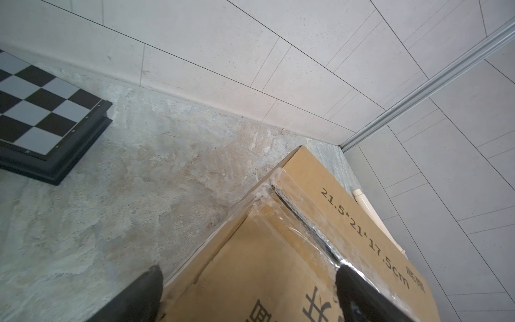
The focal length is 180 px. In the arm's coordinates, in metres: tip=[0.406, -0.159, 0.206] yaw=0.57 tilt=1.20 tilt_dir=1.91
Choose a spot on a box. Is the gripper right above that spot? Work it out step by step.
Box: pixel (260, 273)
Where the gripper would land: (240, 277)
Gap right in the image ≈ 0.012 m
Gap up in the image ≈ 0.003 m
Image right, in the arm's axes = (cos(yaw), sin(yaw)) = (cos(0.57), sin(0.57)) = (0.842, 0.540)
Image up, in the arm's axes = (-sin(yaw), cos(yaw)) = (-0.540, 0.842)
Move = gap right * image right + gap up * image up = 0.012 * (0.842, 0.540) + 0.003 * (-0.540, 0.842) = (0.008, 0.009) m
Goal = tip + move = (0.406, -0.159) + (0.008, 0.009) = (0.414, -0.150) m
Distance to move = sqrt(0.008^2 + 0.009^2) = 0.012 m
Lined up (within 0.02 m)? 0.012 < 0.02, so yes
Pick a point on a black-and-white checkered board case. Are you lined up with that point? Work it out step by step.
Black-and-white checkered board case: pixel (54, 120)
Where the gripper would land: (240, 277)
Gap right in the image ≈ -0.190 m
Gap up in the image ≈ 0.172 m
Image right, in the arm's axes = (cos(yaw), sin(yaw)) = (cos(0.57), sin(0.57)) = (0.842, 0.540)
Image up, in the arm's axes = (-sin(yaw), cos(yaw)) = (-0.540, 0.842)
Move = gap right * image right + gap up * image up = -0.190 * (0.842, 0.540) + 0.172 * (-0.540, 0.842) = (-0.253, 0.042) m
Goal = tip + move = (0.406, -0.159) + (-0.253, 0.042) = (0.153, -0.117) m
Distance to move = sqrt((-0.253)^2 + 0.042^2) = 0.256 m
Lined up (within 0.02 m)? 0.256 >= 0.02, so no
